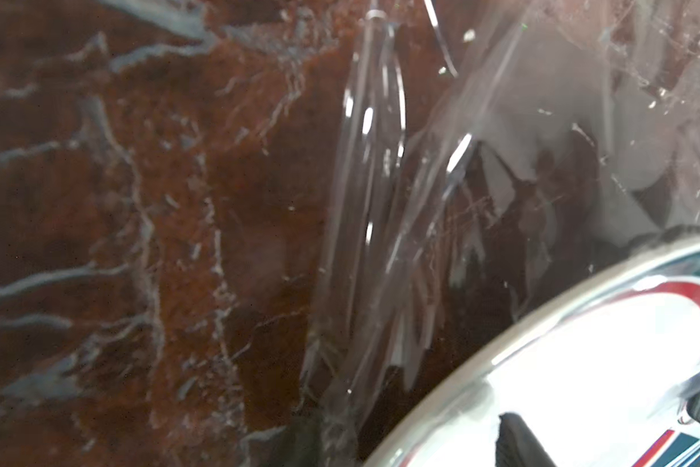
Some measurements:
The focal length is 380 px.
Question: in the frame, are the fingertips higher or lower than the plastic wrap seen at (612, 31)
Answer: lower

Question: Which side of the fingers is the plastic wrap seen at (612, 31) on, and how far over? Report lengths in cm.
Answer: 6.1 cm right

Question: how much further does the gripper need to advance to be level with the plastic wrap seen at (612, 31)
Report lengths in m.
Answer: 0.062 m

